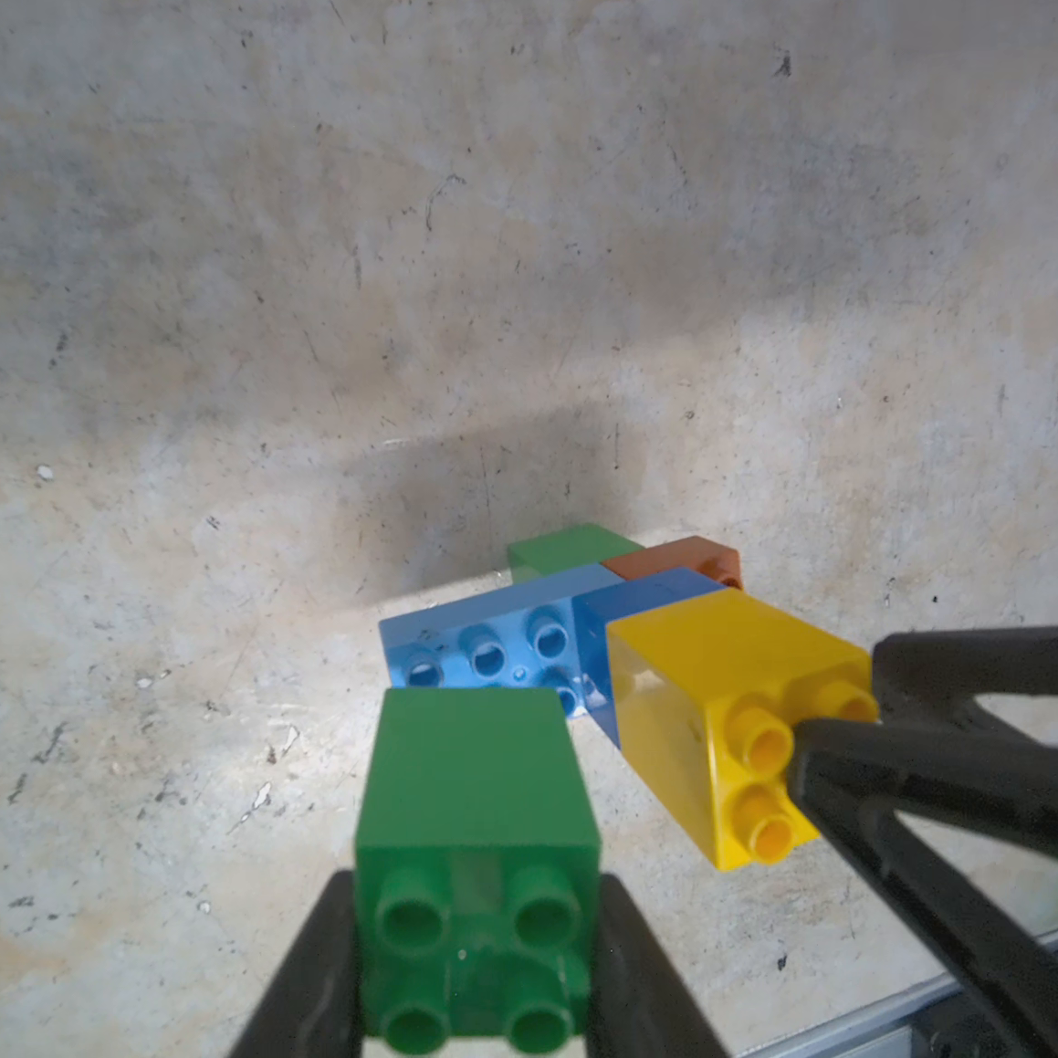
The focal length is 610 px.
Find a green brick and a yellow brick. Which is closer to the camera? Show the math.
Green brick: pixel (475, 827), depth ≈ 7.0 cm
Yellow brick: pixel (724, 667), depth ≈ 10.6 cm
Comparison: 7.0 < 10.6
Closer to the camera: green brick
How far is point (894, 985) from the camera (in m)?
0.30
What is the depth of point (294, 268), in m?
0.17
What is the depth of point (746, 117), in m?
0.20
